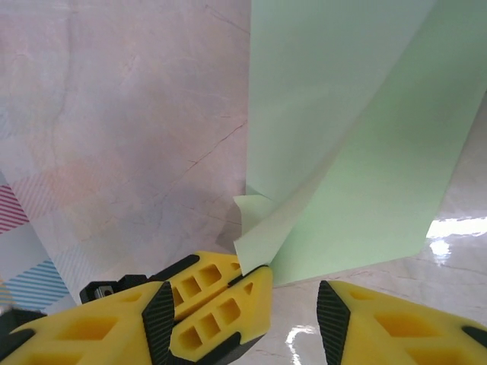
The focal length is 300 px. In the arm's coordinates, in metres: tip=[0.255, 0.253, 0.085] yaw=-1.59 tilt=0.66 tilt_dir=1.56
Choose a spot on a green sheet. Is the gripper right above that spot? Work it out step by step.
Green sheet: pixel (367, 213)
Spot straight below the gripper: (338, 199)
Gap right in the picture ≈ 0.015 m
Gap up in the picture ≈ -0.003 m
Picture right, in the arm's axes = (cos(yaw), sin(yaw)) = (cos(-1.59), sin(-1.59)) = (-0.019, -1.000)
Picture up, in the arm's axes = (-sin(yaw), cos(yaw)) = (1.000, -0.019)
Move = gap right × picture right + gap up × picture up = 0.015 × (-0.019, -1.000) + (-0.003) × (1.000, -0.019) = (-0.003, -0.015) m
Goal = tip + move = (0.255, 0.253) + (-0.003, -0.015) = (0.252, 0.238) m
Length of the move = √((-0.003)² + (-0.015)²) = 0.015 m
Lined up (within 0.02 m)? 0.015 < 0.02, so yes
